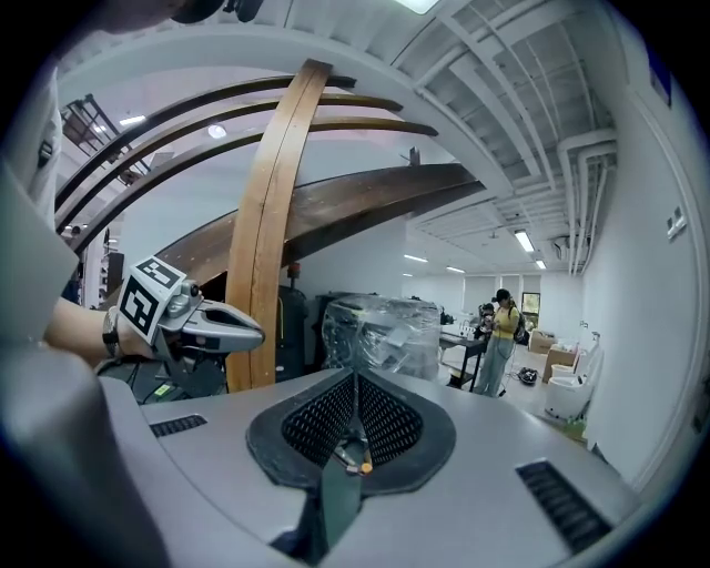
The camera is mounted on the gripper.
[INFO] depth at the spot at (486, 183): 1.37 meters.
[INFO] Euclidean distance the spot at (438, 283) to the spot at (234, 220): 5.28 meters.
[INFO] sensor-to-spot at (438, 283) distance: 4.88 meters.
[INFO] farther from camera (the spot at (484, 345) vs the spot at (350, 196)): The spot at (484, 345).
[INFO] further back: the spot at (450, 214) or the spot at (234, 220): The spot at (450, 214).
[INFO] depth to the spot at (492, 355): 1.93 meters.
